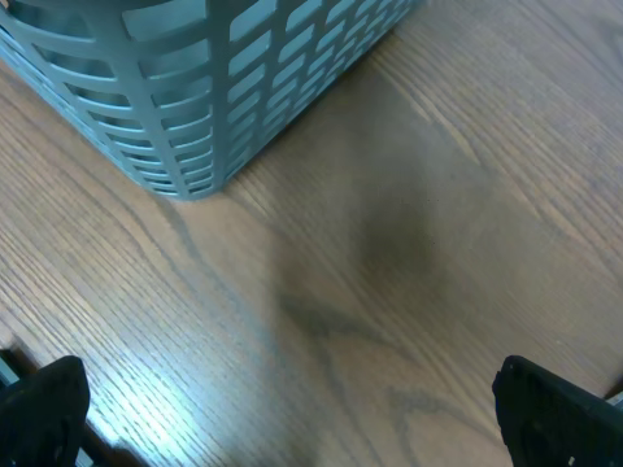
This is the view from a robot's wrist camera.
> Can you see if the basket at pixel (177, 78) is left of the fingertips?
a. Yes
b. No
a
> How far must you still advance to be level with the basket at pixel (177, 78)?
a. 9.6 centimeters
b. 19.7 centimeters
a
